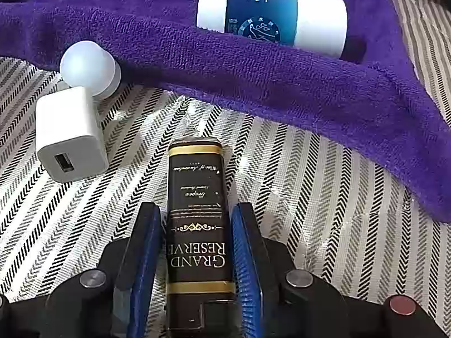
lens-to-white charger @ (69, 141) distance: 12.2 cm
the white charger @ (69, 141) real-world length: 3.8 cm
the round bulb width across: 1.9 cm
